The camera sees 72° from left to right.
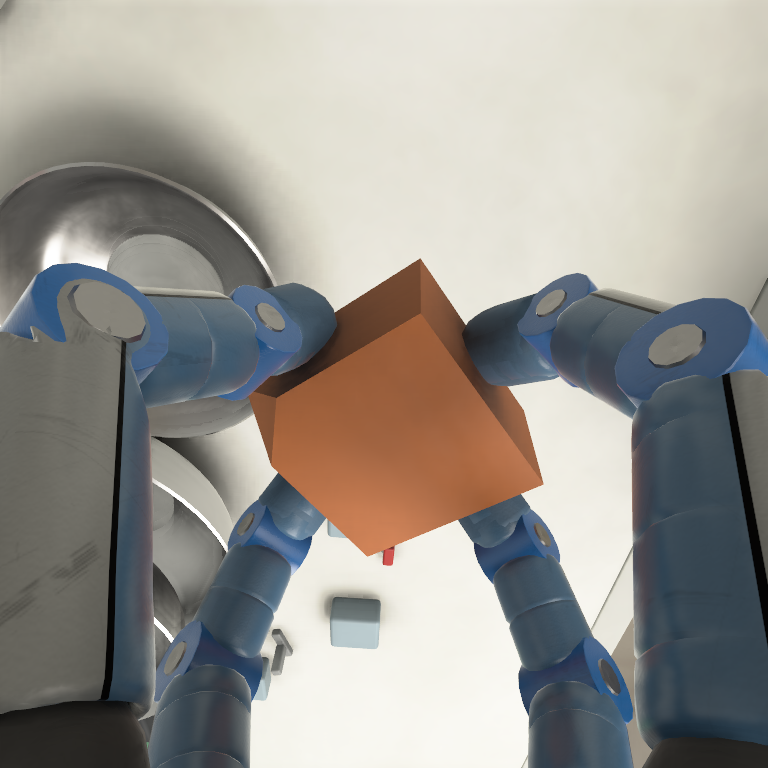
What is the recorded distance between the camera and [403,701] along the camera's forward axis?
66.2cm

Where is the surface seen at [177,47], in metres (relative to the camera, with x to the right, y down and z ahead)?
(-0.109, -0.178, 0.279)

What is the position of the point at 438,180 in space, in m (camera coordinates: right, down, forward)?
(0.032, -0.119, 0.311)

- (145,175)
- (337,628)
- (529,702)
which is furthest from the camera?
(337,628)

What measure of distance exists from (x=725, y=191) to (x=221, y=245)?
30.0 cm

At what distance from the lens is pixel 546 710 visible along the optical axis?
10.8cm

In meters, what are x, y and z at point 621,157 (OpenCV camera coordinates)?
(0.134, -0.128, 0.299)

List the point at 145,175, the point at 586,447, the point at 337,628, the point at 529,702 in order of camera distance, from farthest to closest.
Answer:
the point at 337,628 → the point at 586,447 → the point at 145,175 → the point at 529,702

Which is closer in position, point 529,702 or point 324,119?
point 529,702

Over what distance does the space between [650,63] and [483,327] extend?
25.0 cm

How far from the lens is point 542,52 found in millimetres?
273

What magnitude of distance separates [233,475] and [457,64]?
1.137 ft

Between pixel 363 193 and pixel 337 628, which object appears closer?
pixel 363 193

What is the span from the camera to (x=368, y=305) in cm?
11.9

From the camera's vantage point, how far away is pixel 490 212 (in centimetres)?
32.0

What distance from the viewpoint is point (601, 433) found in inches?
16.16

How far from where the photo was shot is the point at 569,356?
90 mm

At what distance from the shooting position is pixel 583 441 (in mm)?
416

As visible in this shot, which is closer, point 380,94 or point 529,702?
point 529,702

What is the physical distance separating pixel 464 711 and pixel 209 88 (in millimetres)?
717

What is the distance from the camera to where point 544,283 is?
0.34 metres

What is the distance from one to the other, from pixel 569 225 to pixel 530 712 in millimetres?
280

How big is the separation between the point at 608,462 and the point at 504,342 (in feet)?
1.19
